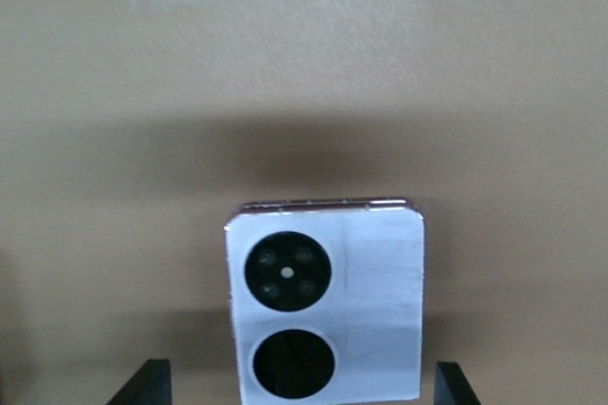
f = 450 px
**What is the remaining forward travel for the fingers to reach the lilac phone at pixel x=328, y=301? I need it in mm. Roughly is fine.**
7 mm

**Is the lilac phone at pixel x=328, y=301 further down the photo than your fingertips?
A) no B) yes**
A) no

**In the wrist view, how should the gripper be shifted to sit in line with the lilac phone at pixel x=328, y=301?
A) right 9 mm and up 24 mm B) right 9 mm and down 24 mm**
A) right 9 mm and up 24 mm

